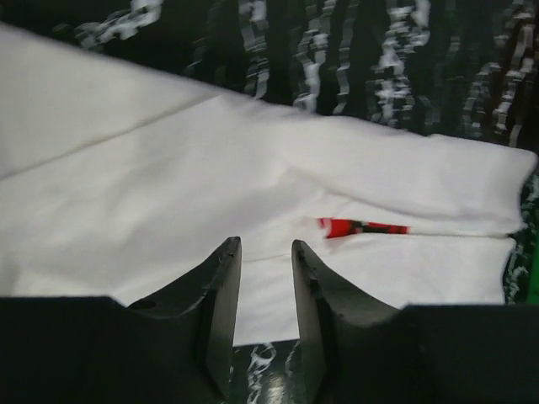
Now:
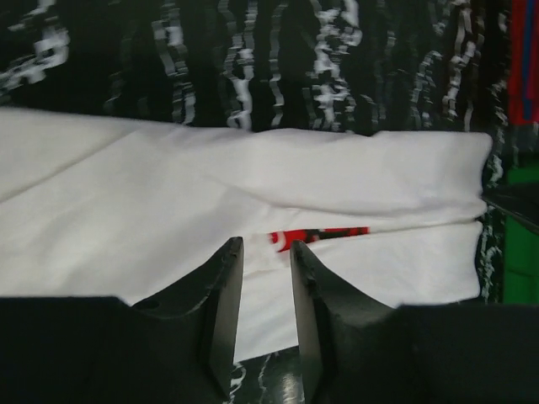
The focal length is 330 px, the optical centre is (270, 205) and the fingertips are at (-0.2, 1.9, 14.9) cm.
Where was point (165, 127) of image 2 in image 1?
[238, 98]
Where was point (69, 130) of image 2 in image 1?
[152, 87]
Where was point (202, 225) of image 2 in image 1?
[260, 200]
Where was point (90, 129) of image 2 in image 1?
[173, 88]
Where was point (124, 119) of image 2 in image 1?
[204, 85]
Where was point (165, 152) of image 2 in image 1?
[235, 123]
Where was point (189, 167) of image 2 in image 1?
[256, 141]
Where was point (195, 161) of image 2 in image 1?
[262, 135]
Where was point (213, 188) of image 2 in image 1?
[275, 165]
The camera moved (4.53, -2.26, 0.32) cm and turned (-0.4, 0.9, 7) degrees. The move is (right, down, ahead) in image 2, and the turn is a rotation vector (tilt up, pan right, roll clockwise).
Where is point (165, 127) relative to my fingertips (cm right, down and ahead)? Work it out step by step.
Match in image 1: (238, 98)
Lens distortion: small
With the camera's turn undone = (238, 98) rotated by (0.4, -0.9, -7) degrees = (220, 100)
Disparity in x = 220 - 165 = 55 px
Pixels from centre = 220 - 270 = -50 px
Depth = (focal length * move right - pixels from centre * move ahead) / disparity = (330 * 4.53 - (-50) * 0.32) / 55 = (1494.9 - (-16)) / 55 = 1510.9 / 55 = 27.5 cm
Right of the camera = (x - centre x) * depth / focal length = (165 - 270) * 27.5 / 330 = -8.8 cm
Down from the camera = (y - centre y) * depth / focal length = (127 - 205) * 27.5 / 330 = -6.5 cm
From the fingertips = (right, down, depth) - fingertips = (-8.8, -6.5, 27.5) - (-0.2, 1.9, 14.9) = (-8.6, -8.4, 12.6) cm
Between the fingers? no
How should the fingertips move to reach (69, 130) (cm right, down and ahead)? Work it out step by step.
Match in image 1: (152, 87)
Lens distortion: small
With the camera's turn undone = (152, 87) rotated by (0.4, -0.9, -7) degrees = (132, 99)
Disparity in x = 132 - 69 = 63 px
Pixels from centre = 132 - 270 = -138 px
Depth = (focal length * move right - pixels from centre * move ahead) / disparity = (330 * 4.53 - (-138) * 0.32) / 63 = (1494.9 - (-44.16)) / 63 = 1539.06 / 63 = 24.4 cm
Right of the camera: about -15.1 cm
Down from the camera: about -5.6 cm
From the fingertips = (right, down, depth) - fingertips = (-15.1, -5.6, 24.4) - (-0.2, 1.9, 14.9) = (-14.9, -7.5, 9.5) cm
Between the fingers? no
